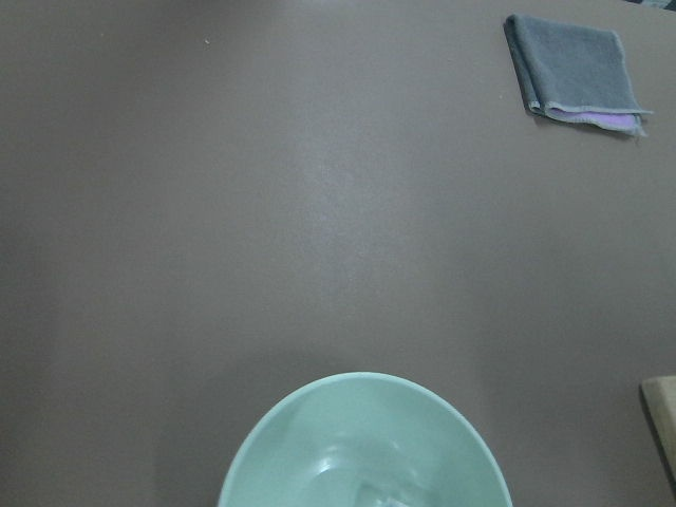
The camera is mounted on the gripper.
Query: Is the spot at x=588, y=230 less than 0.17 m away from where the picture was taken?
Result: no
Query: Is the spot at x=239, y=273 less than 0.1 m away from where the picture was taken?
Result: no
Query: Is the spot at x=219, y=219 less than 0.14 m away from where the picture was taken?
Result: no
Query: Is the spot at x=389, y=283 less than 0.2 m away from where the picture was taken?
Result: no
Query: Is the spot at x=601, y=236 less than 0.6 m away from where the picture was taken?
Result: yes
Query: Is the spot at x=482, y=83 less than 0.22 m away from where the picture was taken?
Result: no
